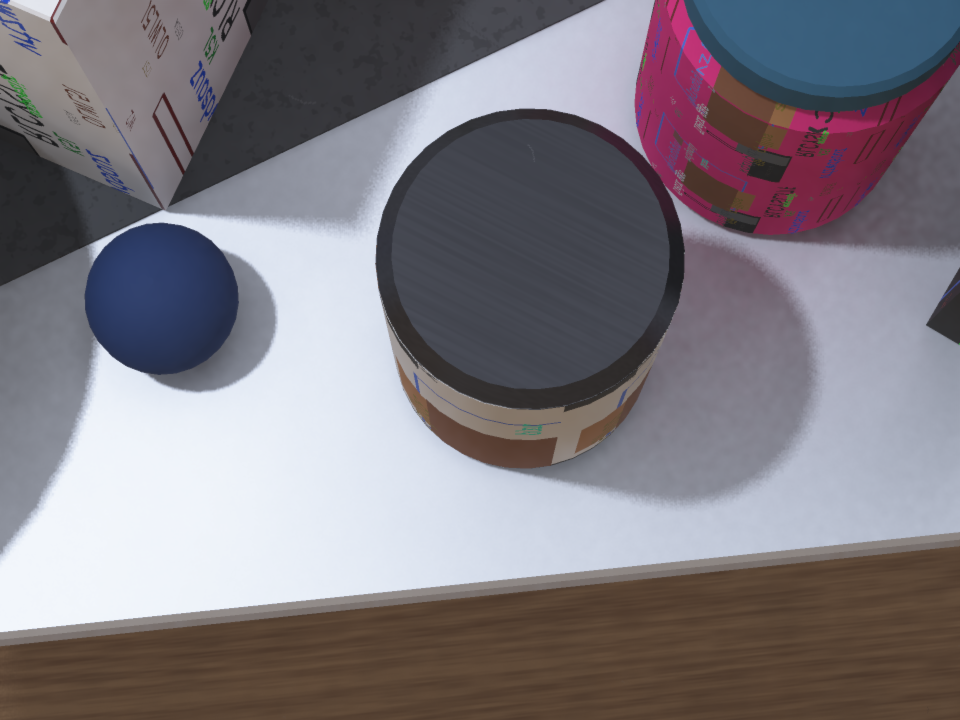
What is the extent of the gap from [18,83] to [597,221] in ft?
0.505

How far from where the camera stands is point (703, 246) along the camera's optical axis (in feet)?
1.926

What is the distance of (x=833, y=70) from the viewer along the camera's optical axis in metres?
0.468

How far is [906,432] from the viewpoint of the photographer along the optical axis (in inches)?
22.69

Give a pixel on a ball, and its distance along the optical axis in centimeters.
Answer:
(161, 298), 54.1 centimeters

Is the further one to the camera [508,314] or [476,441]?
[476,441]

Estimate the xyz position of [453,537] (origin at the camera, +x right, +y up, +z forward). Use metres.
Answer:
(-0.008, -0.051, 0.571)

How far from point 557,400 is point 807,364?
0.443 feet

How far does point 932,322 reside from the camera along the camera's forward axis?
0.576m

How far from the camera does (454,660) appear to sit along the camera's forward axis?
4.202 ft

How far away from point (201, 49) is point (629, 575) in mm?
192

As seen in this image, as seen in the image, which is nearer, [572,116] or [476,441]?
[572,116]

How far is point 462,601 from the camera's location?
1.288 metres

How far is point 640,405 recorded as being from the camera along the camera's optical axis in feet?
1.896

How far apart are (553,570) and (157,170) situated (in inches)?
6.26

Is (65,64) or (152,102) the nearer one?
(65,64)

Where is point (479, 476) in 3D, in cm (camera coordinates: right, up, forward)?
(0.0, -3.3, 57.4)

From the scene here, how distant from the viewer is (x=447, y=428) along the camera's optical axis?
21.26 inches
